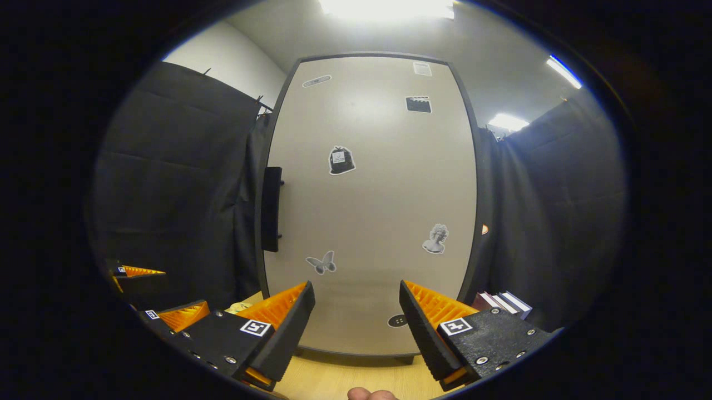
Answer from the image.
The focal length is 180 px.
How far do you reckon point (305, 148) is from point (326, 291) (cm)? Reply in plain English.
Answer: Point (326, 291) lies at a distance from point (305, 148) of about 28.5cm.
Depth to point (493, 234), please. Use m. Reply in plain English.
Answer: In camera coordinates, point (493, 234) has a depth of 0.781m.
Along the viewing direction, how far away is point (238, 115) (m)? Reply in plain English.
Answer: The depth of point (238, 115) is 0.937m.
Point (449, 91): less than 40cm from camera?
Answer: yep
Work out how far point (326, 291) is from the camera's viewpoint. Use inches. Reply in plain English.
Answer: The depth of point (326, 291) is 10.9in.
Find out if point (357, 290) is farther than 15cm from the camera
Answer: yep
